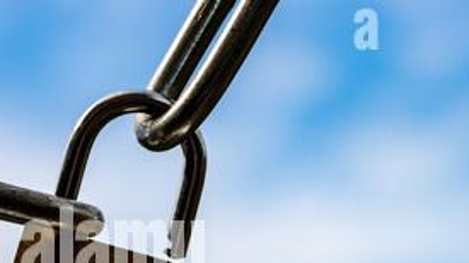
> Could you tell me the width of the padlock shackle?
around 3.3 centimeters
